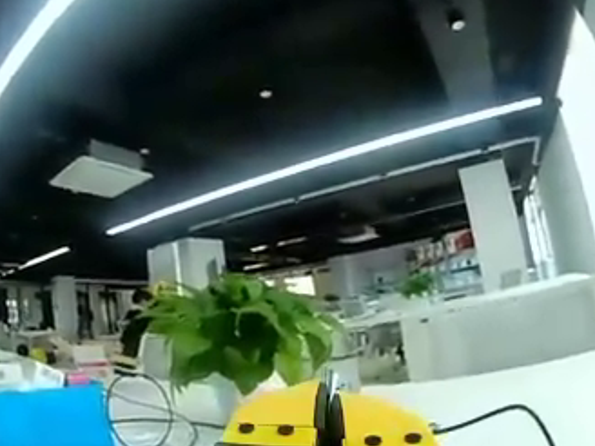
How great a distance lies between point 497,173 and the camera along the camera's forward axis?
4586mm

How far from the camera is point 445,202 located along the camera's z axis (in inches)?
193.45

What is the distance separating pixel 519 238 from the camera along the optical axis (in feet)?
14.145

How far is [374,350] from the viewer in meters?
3.763

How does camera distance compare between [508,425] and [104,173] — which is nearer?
[508,425]

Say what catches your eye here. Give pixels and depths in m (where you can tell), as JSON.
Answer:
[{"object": "leafy green potted plant", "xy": [234, 330], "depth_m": 0.620}, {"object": "blue box", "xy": [35, 434]}, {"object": "dark ceiling", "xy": [291, 28], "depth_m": 2.309}]

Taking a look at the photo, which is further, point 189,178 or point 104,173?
point 189,178

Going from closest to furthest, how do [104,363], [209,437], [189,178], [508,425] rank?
[508,425], [209,437], [104,363], [189,178]

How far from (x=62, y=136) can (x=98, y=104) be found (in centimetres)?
68.6

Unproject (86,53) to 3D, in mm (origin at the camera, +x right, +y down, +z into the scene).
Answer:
(-1519, -1141, 2206)

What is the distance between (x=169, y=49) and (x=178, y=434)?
7.920 ft

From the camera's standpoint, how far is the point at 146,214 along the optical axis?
4678mm

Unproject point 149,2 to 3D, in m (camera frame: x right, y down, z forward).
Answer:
(-0.938, -1.299, 1.925)

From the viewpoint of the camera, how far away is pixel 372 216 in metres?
5.028

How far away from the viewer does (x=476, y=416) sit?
1.741 feet

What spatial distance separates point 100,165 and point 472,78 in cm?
354.4

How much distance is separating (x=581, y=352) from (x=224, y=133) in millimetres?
3305

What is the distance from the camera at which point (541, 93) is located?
10.307 feet
